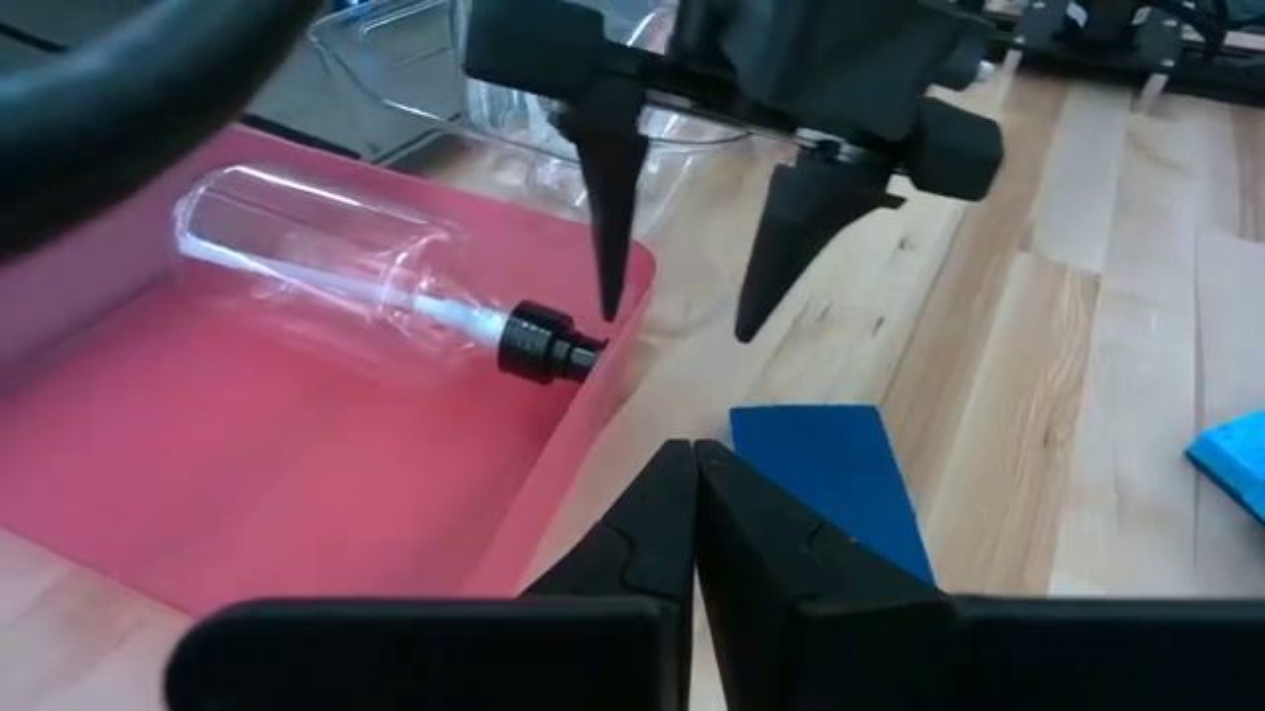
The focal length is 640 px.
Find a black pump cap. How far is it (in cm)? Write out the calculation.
Position in the image: (546, 352)
Opposite edges: (505, 331), (594, 364)
Size in pixels = √((594 − 505)² + (364 − 331)²) = 95 px
Actual size ≈ 3.6 cm
Distance from the camera = focal length × actual size ÷ size in pixels = 640 × 3.6 ÷ 95 = 24.3 cm
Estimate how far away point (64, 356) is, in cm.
29.5
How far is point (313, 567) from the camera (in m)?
0.230
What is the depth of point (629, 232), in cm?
22.3
